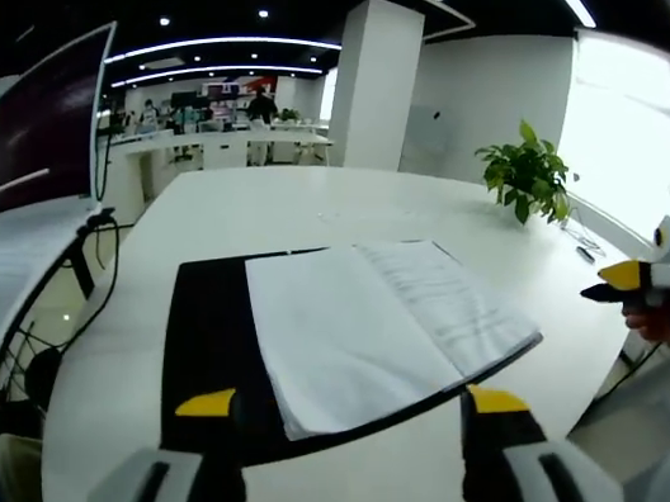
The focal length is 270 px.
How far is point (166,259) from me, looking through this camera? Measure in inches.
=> 15 in
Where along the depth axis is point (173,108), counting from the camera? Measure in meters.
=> 4.14 m
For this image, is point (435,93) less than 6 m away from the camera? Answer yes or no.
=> yes
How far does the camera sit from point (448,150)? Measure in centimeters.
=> 298 cm
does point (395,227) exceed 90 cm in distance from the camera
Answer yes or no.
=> no
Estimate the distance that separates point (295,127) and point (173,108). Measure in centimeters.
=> 267 cm
